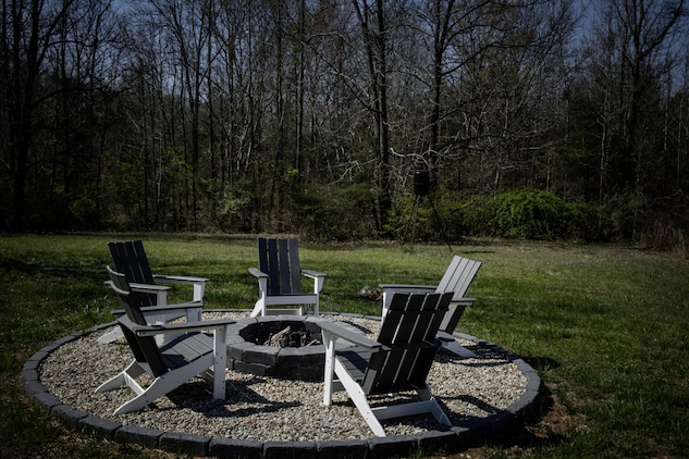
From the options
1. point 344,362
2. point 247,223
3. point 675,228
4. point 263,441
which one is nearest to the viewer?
point 263,441

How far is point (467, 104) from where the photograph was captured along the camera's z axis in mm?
20890

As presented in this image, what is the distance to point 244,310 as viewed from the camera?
23.3 ft

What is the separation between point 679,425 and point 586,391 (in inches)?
33.2

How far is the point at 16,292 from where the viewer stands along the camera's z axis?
24.0 feet

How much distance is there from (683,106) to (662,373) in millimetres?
26865

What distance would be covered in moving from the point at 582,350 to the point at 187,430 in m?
4.40

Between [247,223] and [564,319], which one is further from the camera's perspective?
[247,223]

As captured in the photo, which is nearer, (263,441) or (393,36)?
(263,441)

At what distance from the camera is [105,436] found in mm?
3303

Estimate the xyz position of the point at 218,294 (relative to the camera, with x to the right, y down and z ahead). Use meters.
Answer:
(-1.92, 0.98, 8.01)

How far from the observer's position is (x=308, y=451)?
3.14 metres

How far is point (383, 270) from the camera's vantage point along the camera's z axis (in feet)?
36.3

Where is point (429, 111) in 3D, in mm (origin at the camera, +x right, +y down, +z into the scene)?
(3164, -4401, 19639)

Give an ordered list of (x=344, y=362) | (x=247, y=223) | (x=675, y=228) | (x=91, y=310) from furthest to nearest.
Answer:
1. (x=247, y=223)
2. (x=675, y=228)
3. (x=91, y=310)
4. (x=344, y=362)

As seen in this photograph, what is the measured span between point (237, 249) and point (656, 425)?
1153cm

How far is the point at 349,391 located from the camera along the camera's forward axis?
3816 millimetres

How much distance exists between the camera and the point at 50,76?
21154 millimetres

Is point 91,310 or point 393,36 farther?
point 393,36

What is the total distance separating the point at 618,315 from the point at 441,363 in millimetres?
3818

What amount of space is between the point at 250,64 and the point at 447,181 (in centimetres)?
1003

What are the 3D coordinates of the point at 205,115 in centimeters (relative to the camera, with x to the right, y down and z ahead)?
(-666, -544, 2518)

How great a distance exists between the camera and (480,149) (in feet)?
62.2
